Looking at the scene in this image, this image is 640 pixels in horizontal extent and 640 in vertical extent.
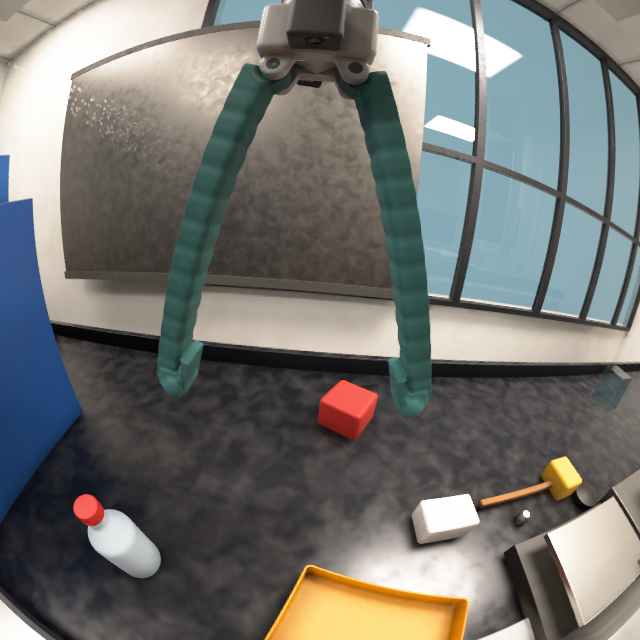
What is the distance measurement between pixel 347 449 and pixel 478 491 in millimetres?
268

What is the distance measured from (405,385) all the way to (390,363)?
0.028 m

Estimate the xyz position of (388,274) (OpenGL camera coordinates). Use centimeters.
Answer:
(33.2, 22.0, -130.9)

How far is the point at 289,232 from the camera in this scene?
1.232m

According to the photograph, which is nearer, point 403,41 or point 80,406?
point 80,406

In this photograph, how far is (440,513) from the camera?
309 mm

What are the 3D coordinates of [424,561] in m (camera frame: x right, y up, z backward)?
(0.151, -0.349, -0.275)

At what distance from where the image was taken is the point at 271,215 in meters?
1.200

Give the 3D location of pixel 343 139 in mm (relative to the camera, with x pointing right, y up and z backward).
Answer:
(104, 801, -1054)

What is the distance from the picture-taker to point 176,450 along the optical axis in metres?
0.428

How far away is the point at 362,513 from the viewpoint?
0.360 meters

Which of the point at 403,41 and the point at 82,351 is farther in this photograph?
the point at 403,41

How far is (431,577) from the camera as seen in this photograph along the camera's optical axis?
24.8cm

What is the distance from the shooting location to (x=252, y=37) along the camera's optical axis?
812 mm

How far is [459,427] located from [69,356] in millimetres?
1101

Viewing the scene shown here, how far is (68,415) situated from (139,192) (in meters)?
1.199

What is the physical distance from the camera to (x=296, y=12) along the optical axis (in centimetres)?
8.6

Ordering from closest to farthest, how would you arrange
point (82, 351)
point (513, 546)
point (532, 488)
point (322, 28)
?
1. point (322, 28)
2. point (513, 546)
3. point (532, 488)
4. point (82, 351)

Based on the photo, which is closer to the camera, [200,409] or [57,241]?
[200,409]

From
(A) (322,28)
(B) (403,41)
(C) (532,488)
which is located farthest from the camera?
(B) (403,41)

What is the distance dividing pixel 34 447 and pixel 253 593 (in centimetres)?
46.6

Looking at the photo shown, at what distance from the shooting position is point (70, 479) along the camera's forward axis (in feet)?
0.961

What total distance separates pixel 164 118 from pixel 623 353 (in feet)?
13.340
